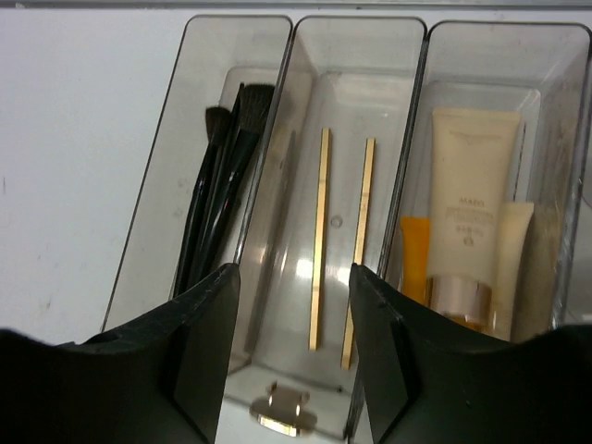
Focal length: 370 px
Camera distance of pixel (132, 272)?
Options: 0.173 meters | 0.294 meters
0.294 meters
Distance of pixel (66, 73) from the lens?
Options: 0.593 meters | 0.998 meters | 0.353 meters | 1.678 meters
0.353 meters
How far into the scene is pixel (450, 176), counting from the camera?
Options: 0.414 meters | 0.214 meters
0.214 meters
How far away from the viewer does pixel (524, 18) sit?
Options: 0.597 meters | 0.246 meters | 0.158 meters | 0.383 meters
0.246 meters
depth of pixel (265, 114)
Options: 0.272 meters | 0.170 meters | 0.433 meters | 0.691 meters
0.272 meters
